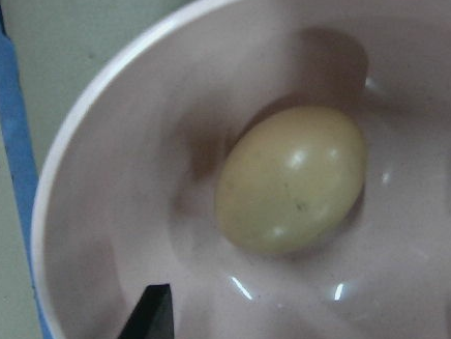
the egg est. width ... 5.7 cm
viewer distance to the egg ... 15.2 cm
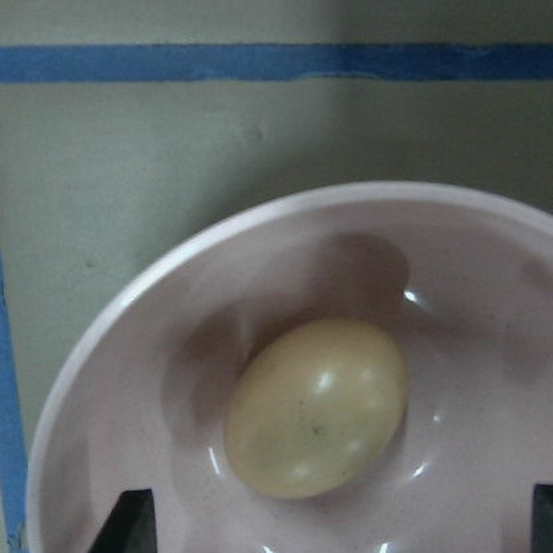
viewer distance to the egg ... 16.5 cm
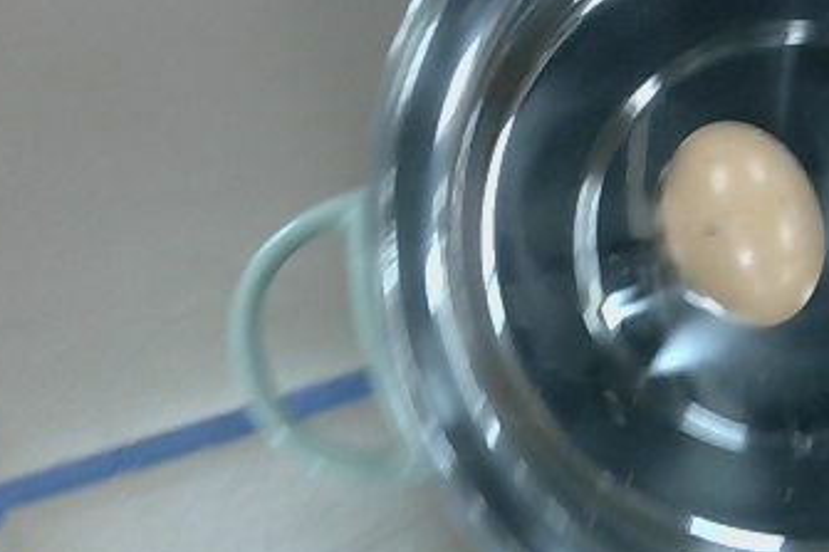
viewer distance to the egg at pixel x=741, y=214 ... 34.6 cm
